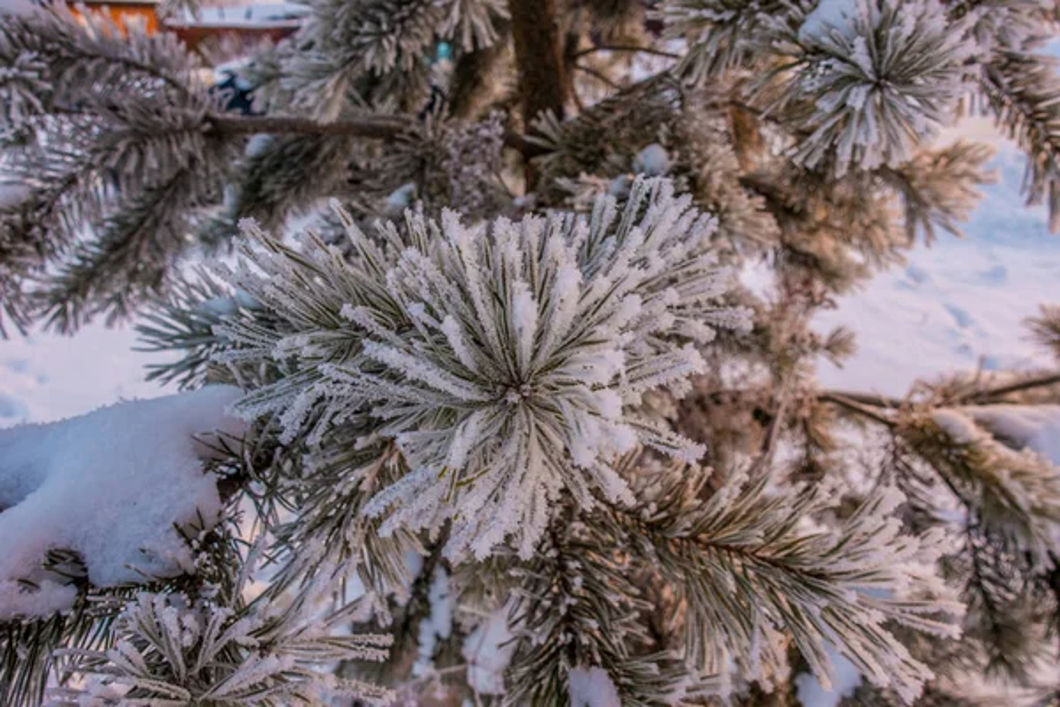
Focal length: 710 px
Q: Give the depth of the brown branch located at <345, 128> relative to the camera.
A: about 338 millimeters
